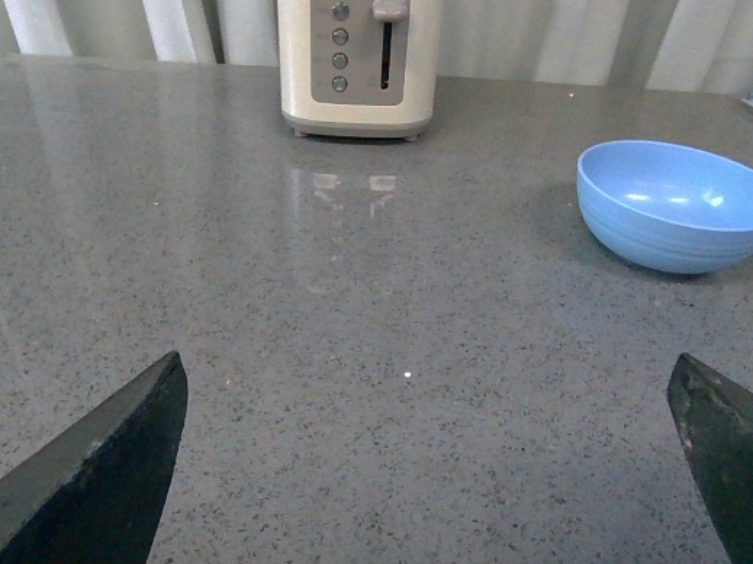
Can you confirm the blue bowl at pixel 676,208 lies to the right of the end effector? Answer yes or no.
yes
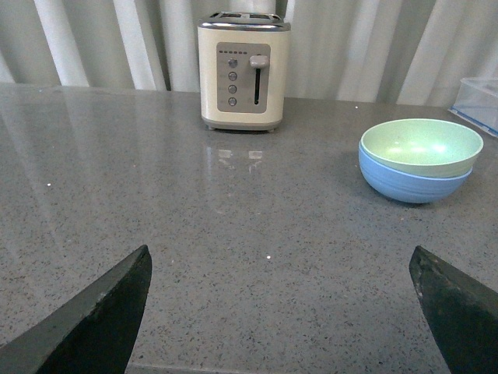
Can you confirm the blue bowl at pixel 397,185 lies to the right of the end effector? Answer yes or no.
yes
